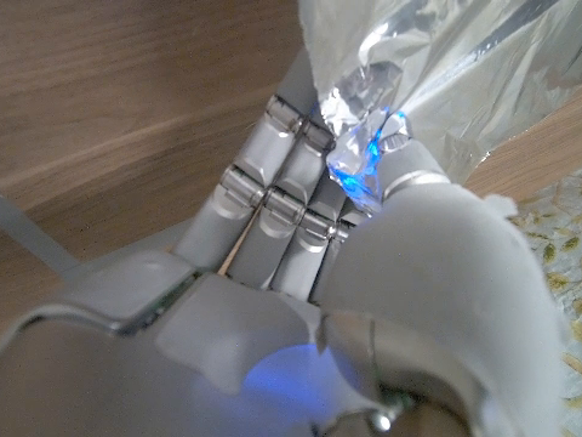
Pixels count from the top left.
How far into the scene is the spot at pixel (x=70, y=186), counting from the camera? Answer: 21.3 centimetres
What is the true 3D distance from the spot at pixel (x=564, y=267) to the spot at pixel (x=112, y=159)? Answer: 58.8 centimetres
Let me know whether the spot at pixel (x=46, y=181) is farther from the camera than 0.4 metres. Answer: no
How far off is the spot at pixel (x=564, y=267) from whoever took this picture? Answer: 38.8 centimetres
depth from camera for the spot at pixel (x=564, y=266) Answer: 39.0 centimetres
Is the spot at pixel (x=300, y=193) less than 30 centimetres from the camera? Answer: yes
